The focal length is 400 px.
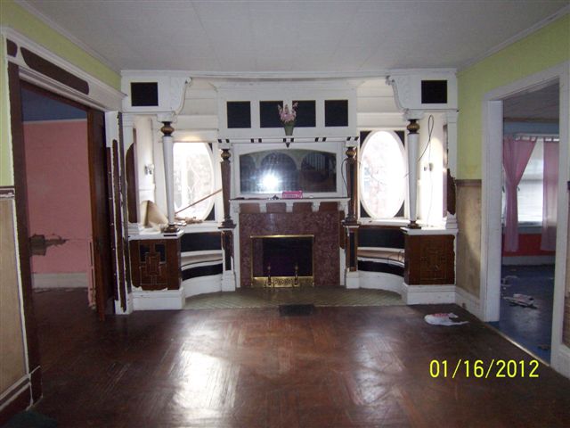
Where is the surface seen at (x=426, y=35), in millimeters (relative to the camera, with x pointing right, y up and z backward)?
(1316, 1665, -3736)

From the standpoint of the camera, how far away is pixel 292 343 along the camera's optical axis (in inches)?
150

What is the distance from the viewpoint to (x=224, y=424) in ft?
8.39

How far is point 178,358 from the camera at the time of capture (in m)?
3.55

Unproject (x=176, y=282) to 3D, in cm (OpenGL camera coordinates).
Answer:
(-134, -84, -495)

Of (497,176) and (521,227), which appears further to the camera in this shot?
(521,227)

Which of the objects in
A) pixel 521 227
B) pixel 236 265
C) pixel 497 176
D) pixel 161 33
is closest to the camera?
pixel 161 33

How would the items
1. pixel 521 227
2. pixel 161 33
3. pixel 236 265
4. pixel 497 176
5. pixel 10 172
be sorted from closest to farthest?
1. pixel 10 172
2. pixel 161 33
3. pixel 497 176
4. pixel 236 265
5. pixel 521 227

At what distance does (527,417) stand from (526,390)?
0.39 m

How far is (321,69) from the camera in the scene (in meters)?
4.80

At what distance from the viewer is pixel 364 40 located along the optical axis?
385cm

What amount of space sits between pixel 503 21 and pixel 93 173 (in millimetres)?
4212

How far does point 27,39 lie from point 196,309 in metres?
3.23

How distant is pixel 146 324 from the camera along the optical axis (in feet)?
14.6

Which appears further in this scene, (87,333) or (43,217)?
(43,217)

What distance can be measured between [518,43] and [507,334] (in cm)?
282

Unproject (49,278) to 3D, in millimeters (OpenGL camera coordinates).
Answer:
(-3562, -976, -6059)

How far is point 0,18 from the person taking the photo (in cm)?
267

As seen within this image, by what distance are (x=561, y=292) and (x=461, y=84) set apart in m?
2.70

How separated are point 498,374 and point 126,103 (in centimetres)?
471

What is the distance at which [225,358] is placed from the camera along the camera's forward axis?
11.5 feet

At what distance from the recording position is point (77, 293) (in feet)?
18.7

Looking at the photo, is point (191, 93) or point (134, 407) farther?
point (191, 93)
